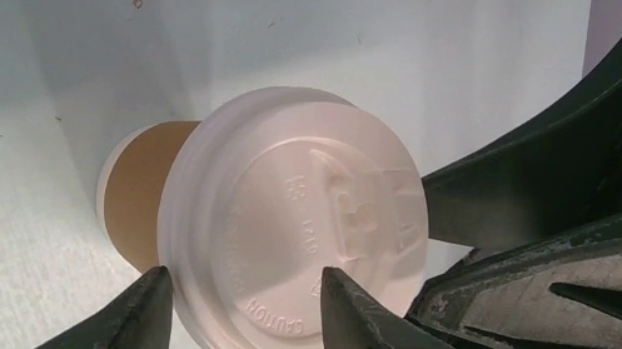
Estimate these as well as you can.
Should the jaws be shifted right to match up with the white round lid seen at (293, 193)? yes
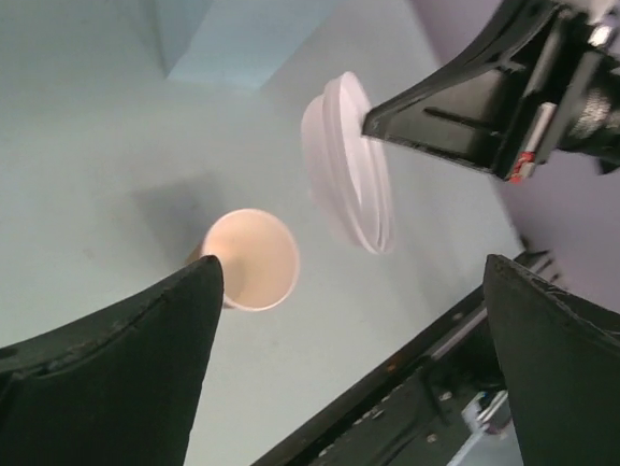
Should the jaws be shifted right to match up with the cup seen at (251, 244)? no
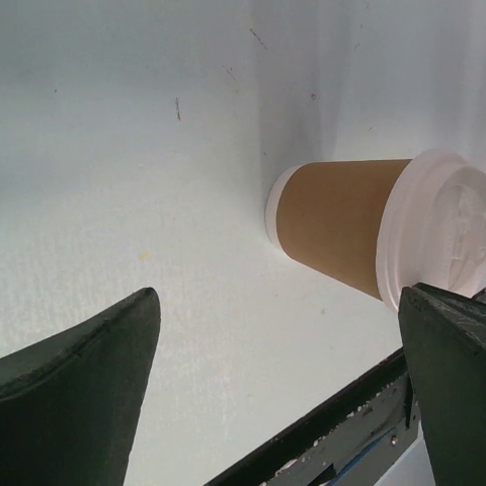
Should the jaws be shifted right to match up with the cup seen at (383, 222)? yes
